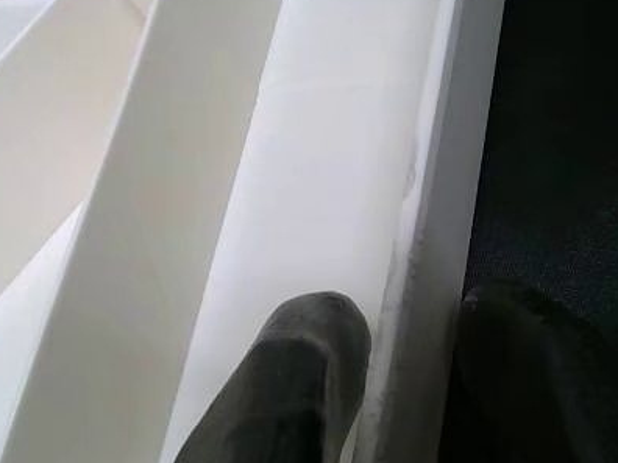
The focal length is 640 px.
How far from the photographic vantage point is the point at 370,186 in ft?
0.468

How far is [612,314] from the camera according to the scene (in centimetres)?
10.0

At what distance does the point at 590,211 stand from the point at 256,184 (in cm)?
7.8

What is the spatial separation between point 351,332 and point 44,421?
54mm

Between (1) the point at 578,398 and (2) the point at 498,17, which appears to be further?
(2) the point at 498,17

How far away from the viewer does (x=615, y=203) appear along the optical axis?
0.356 feet

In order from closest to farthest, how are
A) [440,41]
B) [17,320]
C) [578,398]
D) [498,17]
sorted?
[578,398] → [440,41] → [498,17] → [17,320]

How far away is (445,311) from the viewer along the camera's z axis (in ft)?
0.328

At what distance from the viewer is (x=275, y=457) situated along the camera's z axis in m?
0.061

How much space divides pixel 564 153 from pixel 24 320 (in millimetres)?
141

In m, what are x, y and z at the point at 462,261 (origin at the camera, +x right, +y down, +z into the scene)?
(0.027, 0.005, 0.109)

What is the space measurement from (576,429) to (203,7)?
0.121 metres

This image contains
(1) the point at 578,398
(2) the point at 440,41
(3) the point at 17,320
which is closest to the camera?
(1) the point at 578,398

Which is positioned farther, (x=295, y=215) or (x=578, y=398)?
(x=295, y=215)

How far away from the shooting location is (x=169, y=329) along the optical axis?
0.138 metres

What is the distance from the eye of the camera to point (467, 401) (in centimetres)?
10.4

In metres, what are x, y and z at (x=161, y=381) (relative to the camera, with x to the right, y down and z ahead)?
(-0.031, 0.032, 0.134)

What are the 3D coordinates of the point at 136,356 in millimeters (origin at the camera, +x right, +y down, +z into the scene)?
(-34, 25, 127)

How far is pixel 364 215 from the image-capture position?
0.140 metres

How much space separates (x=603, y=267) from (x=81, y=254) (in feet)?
0.293

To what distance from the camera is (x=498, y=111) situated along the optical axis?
4.93 inches

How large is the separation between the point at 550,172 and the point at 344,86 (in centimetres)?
6.1

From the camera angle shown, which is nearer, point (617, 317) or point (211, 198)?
point (617, 317)
